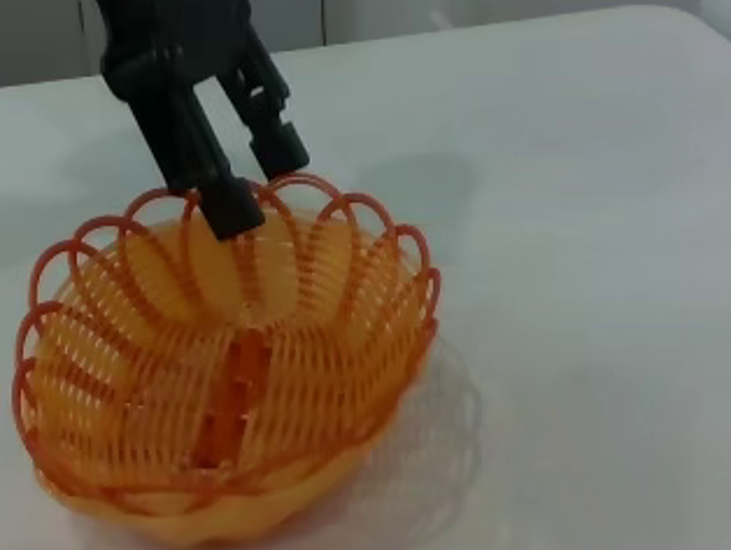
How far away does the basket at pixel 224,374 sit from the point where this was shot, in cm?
50.5 cm
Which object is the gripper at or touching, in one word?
Basket
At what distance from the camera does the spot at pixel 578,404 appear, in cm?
51.2 cm
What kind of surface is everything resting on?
A smooth white tabletop
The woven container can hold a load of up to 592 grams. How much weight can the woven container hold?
It can hold up to 592 grams.
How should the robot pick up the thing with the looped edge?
Grip it gently by the rim
